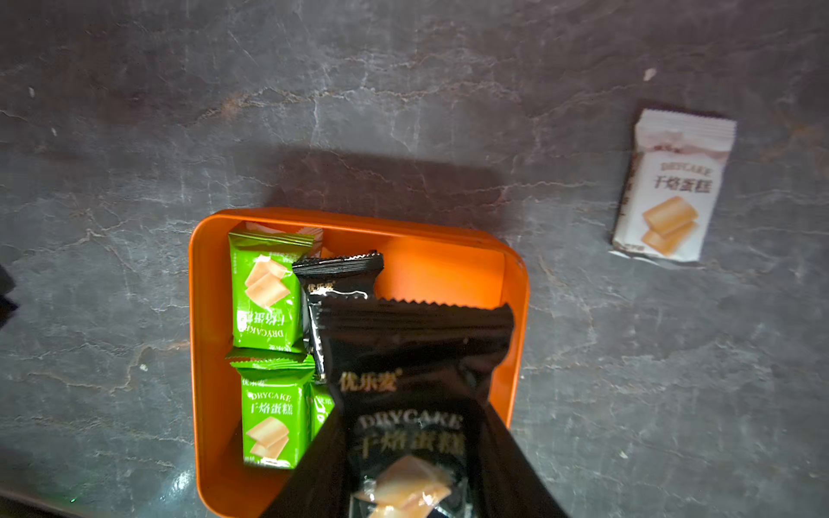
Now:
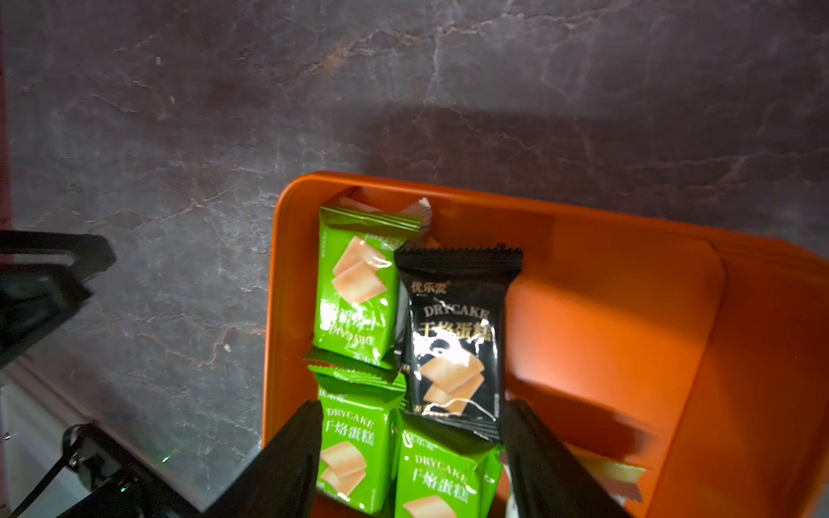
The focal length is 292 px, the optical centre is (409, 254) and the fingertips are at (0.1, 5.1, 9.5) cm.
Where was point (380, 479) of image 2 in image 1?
[301, 440]
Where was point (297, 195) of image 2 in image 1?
[208, 229]
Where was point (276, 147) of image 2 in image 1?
[180, 180]
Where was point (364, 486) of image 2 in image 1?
[288, 448]
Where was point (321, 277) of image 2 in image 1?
[235, 290]
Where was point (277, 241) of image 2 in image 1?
[193, 267]
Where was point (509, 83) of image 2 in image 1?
[370, 135]
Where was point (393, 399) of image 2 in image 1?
[305, 375]
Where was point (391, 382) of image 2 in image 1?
[302, 362]
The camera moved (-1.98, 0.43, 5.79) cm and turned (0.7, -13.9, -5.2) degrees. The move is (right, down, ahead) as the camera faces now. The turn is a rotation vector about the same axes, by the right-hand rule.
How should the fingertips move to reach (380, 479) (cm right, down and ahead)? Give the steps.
Same point in image 1: (301, 440)
Lens distortion: small
Corrected for the turn = (301, 440) rotated by (-0.7, 13.9, 5.2) degrees = (360, 426)
Shift in y = 426 − 479 = -53 px
Pixels from centre = 426 − 254 = 172 px
Depth = (focal length × move down − pixels from centre × move ahead) ÷ shift = (292 × 0.43 − 172 × 5.79) ÷ (-53) = (125.56 − 995.88) ÷ (-53) = -870.32 ÷ (-53) = 16.4 cm
Right of the camera ≈ -1.6 cm
Down from the camera ≈ 11.9 cm
From the fingertips = (right, down, depth) − fingertips = (-1.6, 11.9, 16.4) − (0.1, 5.1, 9.5) = (-1.7, 6.8, 6.9) cm
Between the fingers? no
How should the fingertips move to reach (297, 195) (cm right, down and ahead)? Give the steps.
Same point in image 1: (208, 229)
Lens distortion: small, but non-square pixels can throw off triangulation
Depth ≈ 12.9 cm
Right of the camera ≈ -4.9 cm
Down from the camera ≈ -2.4 cm
From the fingertips = (right, down, depth) − fingertips = (-4.9, -2.4, 12.9) − (0.1, 5.1, 9.5) = (-5.0, -7.5, 3.4) cm
Between the fingers? no
